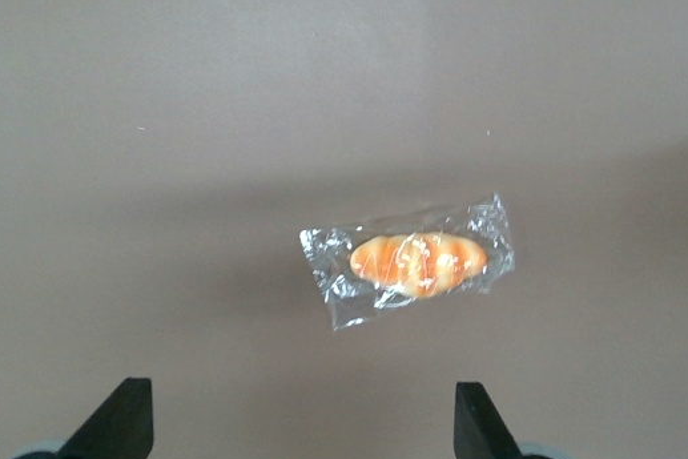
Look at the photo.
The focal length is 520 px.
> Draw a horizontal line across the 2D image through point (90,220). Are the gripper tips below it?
yes
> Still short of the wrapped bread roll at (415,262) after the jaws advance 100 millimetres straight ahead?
yes
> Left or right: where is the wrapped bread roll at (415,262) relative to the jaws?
right
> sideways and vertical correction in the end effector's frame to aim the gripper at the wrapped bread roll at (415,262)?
90 millimetres to the right, 67 millimetres down
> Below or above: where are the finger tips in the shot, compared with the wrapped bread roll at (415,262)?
below
